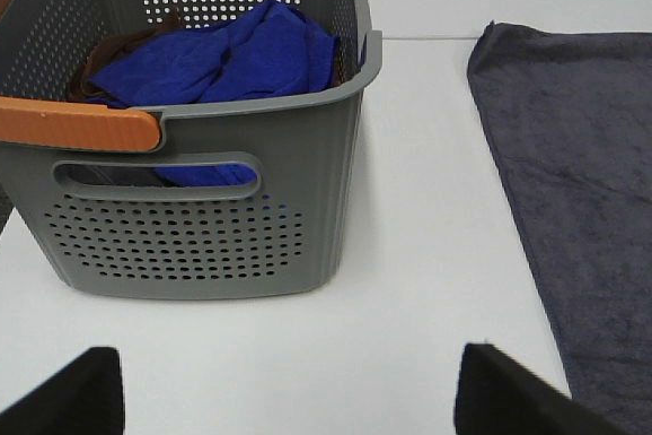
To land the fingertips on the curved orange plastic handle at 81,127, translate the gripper 102 millimetres to the left, 25 millimetres up and 185 millimetres forward.
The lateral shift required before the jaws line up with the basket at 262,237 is 14 millimetres to the left.
